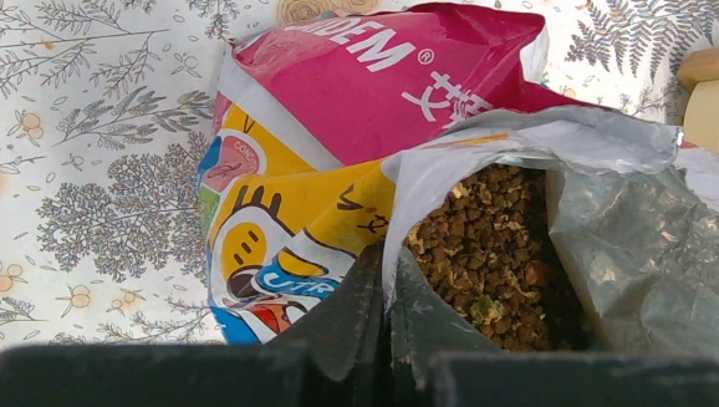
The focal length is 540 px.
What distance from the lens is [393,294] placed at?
0.348 feet

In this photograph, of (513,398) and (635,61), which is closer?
(513,398)

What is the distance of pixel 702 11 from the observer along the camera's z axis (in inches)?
16.75

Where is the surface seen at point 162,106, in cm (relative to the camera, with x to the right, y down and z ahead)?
(-13.1, -6.5, 36.5)

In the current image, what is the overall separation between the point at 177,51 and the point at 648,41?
365mm

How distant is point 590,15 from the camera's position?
16.12 inches

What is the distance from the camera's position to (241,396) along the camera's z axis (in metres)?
0.033

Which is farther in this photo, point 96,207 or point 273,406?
point 96,207

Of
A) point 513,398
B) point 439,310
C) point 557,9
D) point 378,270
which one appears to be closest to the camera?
point 513,398

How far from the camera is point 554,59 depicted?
16.06 inches

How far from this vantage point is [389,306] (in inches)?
3.97

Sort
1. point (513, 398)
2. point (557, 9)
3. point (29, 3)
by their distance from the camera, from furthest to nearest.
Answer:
1. point (557, 9)
2. point (29, 3)
3. point (513, 398)

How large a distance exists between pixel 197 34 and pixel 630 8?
335 mm

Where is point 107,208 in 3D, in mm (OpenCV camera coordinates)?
(-167, 3, 366)

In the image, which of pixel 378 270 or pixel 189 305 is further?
pixel 189 305

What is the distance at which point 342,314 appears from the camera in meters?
0.095

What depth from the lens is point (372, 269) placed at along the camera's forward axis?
122mm

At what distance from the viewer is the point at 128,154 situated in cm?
36.5

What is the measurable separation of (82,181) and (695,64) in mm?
463

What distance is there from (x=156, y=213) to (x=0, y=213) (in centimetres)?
9.4

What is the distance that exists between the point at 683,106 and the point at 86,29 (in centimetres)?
45.9

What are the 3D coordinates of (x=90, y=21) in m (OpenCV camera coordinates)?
(-0.174, -0.118, 0.352)

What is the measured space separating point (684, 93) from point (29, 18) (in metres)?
0.492
